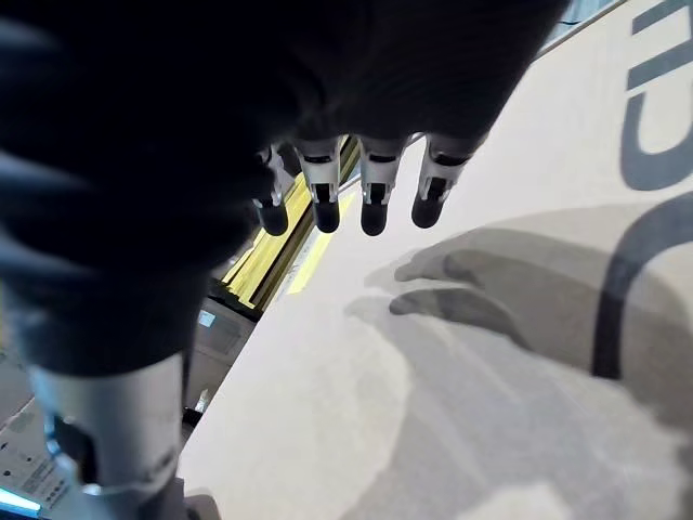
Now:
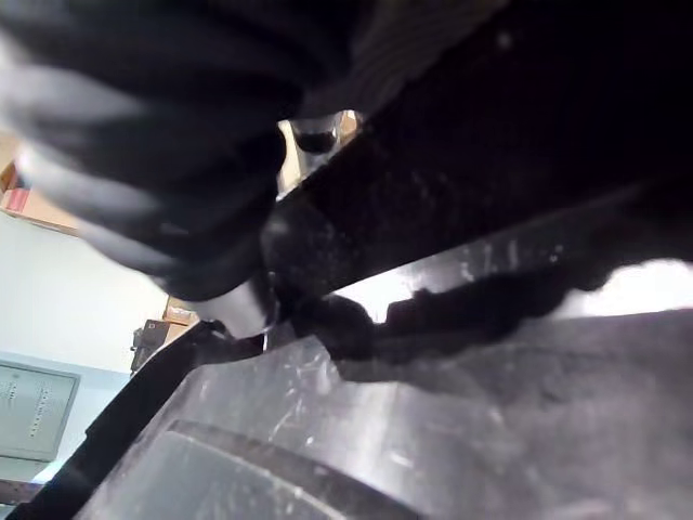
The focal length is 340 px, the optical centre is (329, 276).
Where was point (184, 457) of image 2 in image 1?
out of view
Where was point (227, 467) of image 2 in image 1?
out of view
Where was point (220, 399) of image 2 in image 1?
out of view
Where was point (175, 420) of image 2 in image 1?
out of view
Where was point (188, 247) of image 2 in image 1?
on the gripper
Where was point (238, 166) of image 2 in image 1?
on the gripper
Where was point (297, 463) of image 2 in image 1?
out of view
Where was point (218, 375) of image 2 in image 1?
out of view
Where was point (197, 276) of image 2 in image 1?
on the gripper
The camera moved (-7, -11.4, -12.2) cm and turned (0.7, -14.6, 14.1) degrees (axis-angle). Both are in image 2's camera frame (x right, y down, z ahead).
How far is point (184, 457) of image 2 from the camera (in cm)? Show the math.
Match in image 1: out of view, so can't triangulate
Depth: about 10.9 cm
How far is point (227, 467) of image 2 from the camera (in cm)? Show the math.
Match in image 1: out of view, so can't triangulate
Depth: about 9.4 cm
